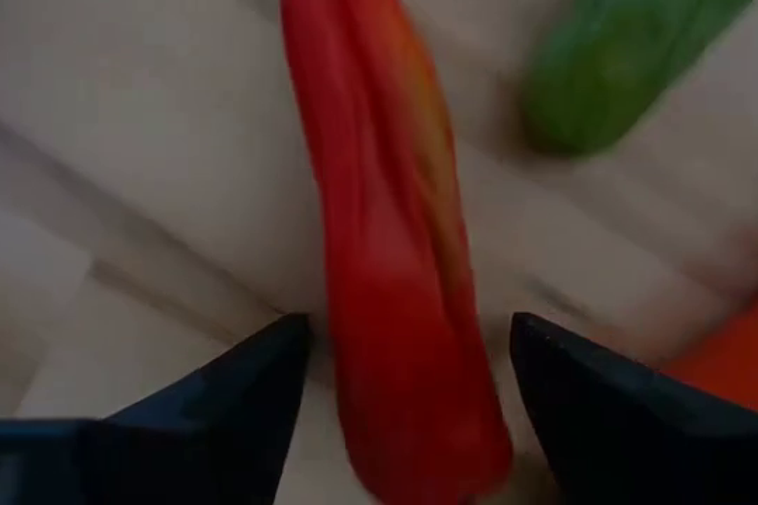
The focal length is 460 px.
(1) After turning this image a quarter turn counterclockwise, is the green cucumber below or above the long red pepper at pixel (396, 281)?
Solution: above
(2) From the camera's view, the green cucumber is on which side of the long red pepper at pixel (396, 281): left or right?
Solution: right
